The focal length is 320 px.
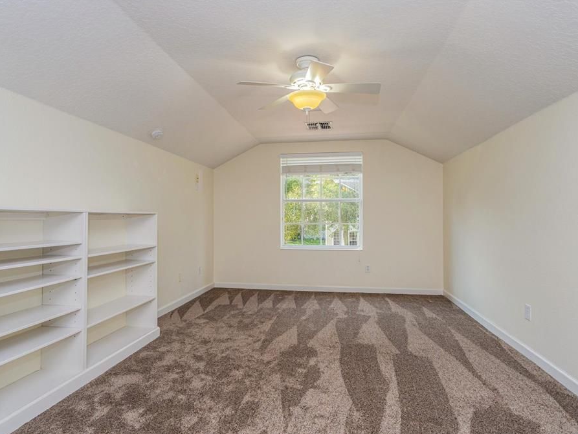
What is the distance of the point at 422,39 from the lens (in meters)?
2.18

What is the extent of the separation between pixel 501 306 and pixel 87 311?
12.5 ft

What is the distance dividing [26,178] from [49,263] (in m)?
0.62

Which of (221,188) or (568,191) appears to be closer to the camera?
(568,191)

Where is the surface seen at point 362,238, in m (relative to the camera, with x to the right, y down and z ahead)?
(1.18, 0.35, 5.17)

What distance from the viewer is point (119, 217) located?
3.14 metres

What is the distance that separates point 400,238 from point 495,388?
2985mm

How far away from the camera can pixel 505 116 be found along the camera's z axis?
284 cm

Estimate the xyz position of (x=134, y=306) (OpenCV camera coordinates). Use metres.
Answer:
(-1.41, 0.81, 2.93)

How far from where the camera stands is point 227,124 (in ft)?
13.4

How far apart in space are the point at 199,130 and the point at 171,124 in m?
0.49

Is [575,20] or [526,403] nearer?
[575,20]

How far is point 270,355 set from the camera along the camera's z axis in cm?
281

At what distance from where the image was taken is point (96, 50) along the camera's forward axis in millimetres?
2101

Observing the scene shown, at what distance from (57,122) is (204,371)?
7.38 ft

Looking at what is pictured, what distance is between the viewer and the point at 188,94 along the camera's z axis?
3019mm

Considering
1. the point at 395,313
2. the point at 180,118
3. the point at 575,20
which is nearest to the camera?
the point at 575,20

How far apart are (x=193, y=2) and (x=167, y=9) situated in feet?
0.60

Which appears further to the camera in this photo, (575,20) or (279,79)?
(279,79)

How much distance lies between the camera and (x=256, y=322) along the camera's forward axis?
370 centimetres

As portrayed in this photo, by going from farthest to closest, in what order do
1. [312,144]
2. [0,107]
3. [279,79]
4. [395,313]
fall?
[312,144] > [395,313] > [279,79] > [0,107]

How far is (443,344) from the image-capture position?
308cm

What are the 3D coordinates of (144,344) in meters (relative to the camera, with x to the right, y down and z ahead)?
(-1.36, 1.20, 3.00)
